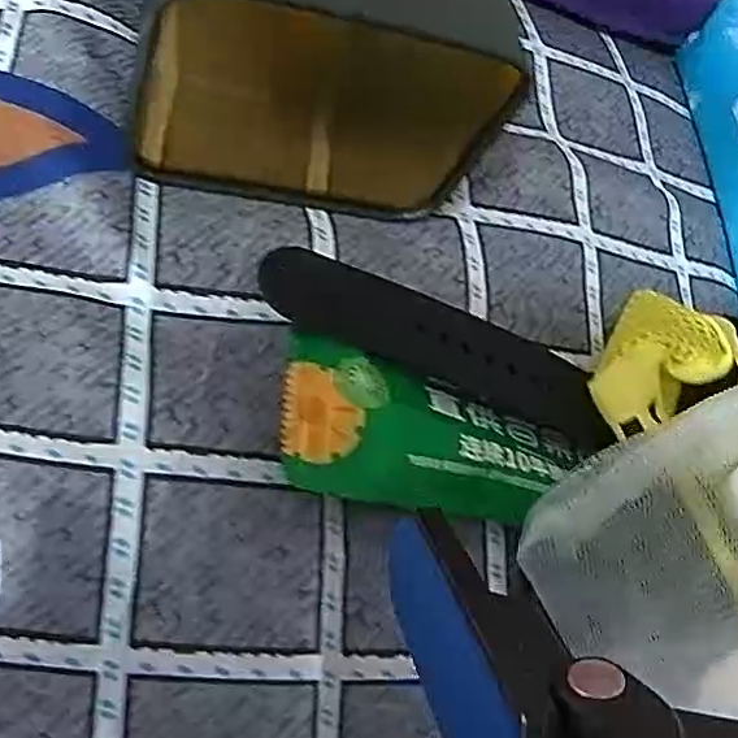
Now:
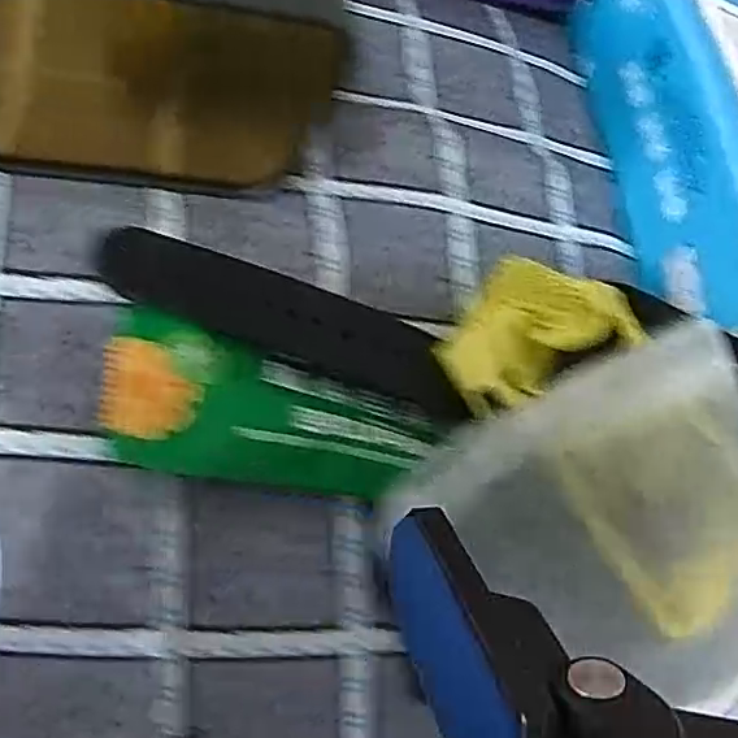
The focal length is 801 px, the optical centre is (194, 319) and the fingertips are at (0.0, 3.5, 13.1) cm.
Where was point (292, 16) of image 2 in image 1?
[472, 45]
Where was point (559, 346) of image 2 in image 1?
[688, 379]
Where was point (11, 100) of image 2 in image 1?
[164, 110]
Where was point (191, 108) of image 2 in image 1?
[340, 126]
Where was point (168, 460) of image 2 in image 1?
[335, 485]
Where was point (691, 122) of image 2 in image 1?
out of view
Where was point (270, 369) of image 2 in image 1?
[431, 395]
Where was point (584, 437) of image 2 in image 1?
[705, 465]
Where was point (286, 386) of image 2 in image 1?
[444, 412]
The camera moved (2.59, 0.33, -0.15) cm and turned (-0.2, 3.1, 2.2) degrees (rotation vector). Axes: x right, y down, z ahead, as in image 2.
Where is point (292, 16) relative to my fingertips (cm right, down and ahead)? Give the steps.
In image 1: (472, 45)
Lens distortion: too large to triangulate
Estimated depth: about 15.0 cm
Right of the camera: about 2.0 cm
Down from the camera: about -6.0 cm
Offset = (right, down, depth) - fingertips = (2.0, -6.0, 15.0) - (0.0, 3.5, 13.1) = (2.0, -9.5, 1.9) cm
Between the fingers? no
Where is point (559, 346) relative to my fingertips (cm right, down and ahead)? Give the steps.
In image 1: (688, 379)
Lens distortion: too large to triangulate
Estimated depth: about 17.2 cm
Right of the camera: about 8.5 cm
Down from the camera: about 0.6 cm
Offset = (right, down, depth) - fingertips = (8.5, 0.6, 17.2) - (0.0, 3.5, 13.1) = (8.5, -2.9, 4.1) cm
Between the fingers? no
